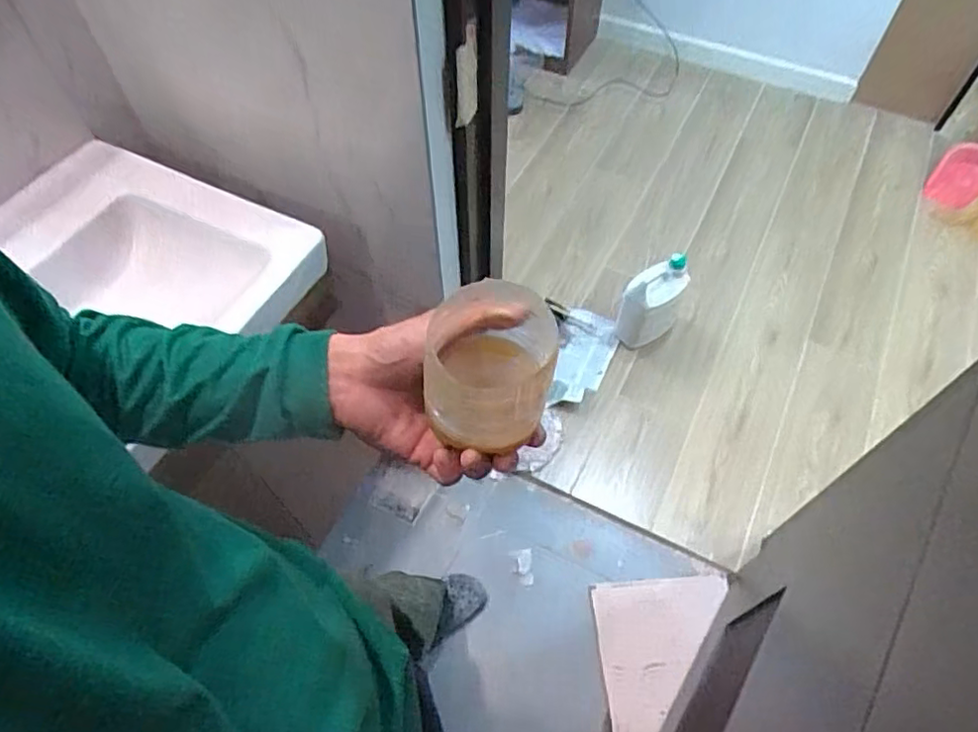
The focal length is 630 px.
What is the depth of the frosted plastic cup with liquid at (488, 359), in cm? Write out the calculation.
Edges: (491, 279), (491, 454)
Real size ≈ 10.7 cm
Size in the image = 454 - 279 = 175 px
Depth = focal length × real size / size in the image = 630 × 10.7 / 175 = 38.5 cm
